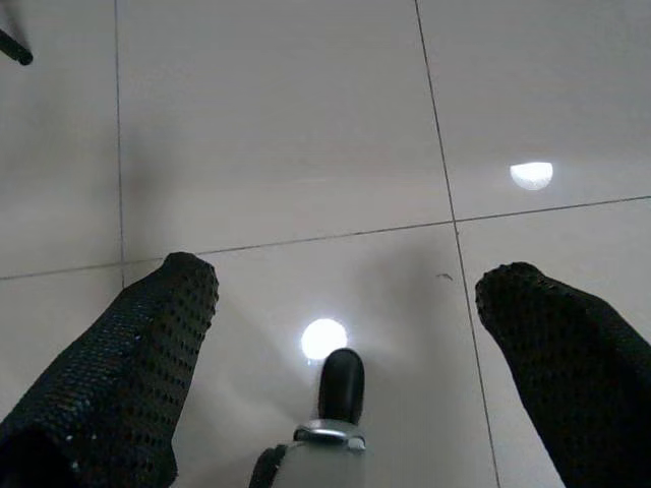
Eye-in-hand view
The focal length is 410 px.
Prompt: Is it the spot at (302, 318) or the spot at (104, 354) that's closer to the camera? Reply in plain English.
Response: That's the spot at (104, 354).

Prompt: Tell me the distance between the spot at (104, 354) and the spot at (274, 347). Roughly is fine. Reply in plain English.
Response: I'd say 607 mm.

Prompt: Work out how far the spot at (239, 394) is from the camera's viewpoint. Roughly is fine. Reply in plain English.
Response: Estimated at 636 mm.

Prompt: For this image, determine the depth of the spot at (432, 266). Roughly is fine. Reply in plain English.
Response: It's 648 mm away.

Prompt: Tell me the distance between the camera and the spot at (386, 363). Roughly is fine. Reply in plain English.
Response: Maybe 628 mm.

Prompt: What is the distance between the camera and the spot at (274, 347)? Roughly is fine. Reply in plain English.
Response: I'd estimate 647 mm.

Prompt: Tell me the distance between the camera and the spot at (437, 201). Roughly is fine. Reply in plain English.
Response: It's about 669 mm away.

